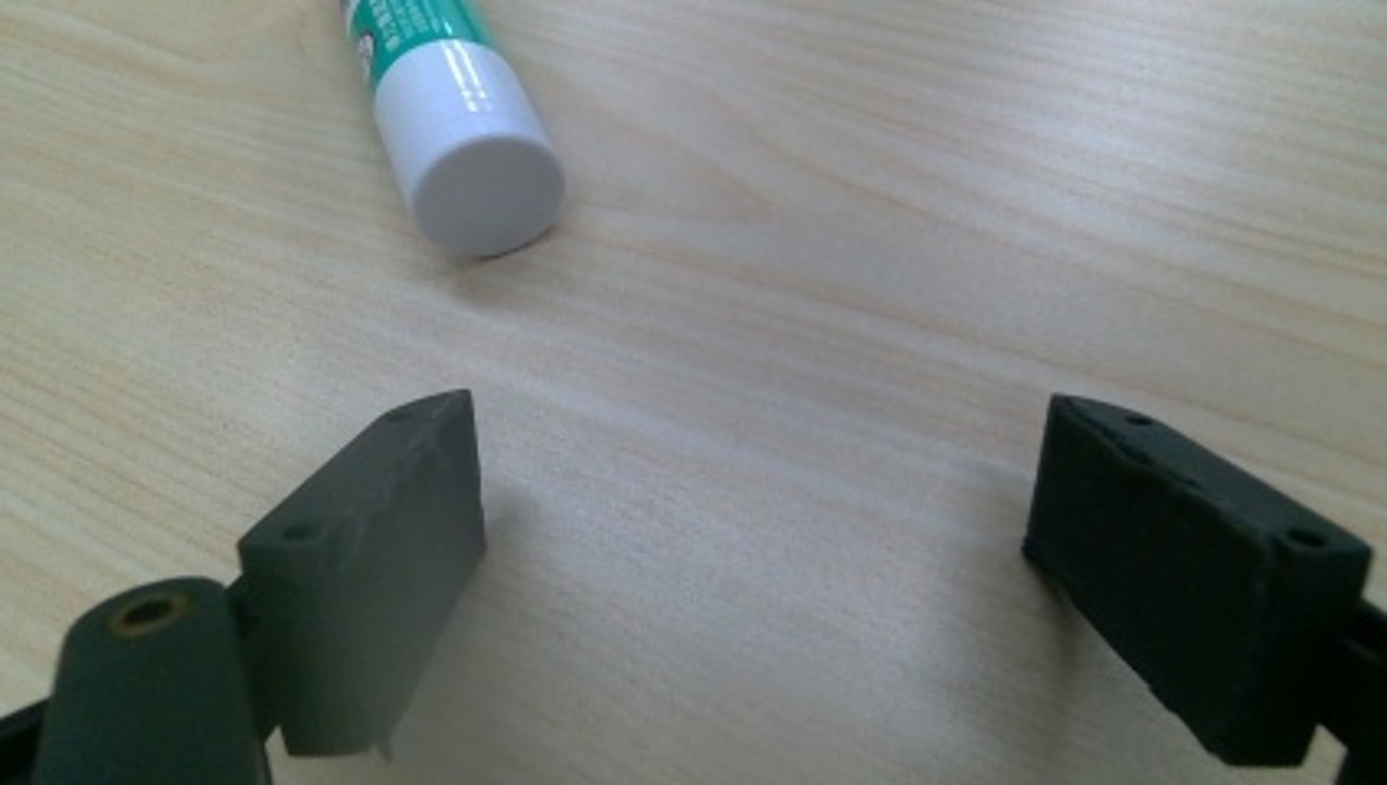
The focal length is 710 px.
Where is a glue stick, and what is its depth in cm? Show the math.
Position in the image: (475, 161)
Endpoints: (385, 146), (517, 80)
Size in pixels = √((517 - 385)² + (146 - 80)²) = 148 px
Physical size ≈ 2.4 cm
Depth = focal length · physical size / size in pixels = 710 · 2.4 / 148 = 11.5 cm
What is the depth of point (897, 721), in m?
0.093
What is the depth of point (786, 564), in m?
0.103
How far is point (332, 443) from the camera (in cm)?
11.2
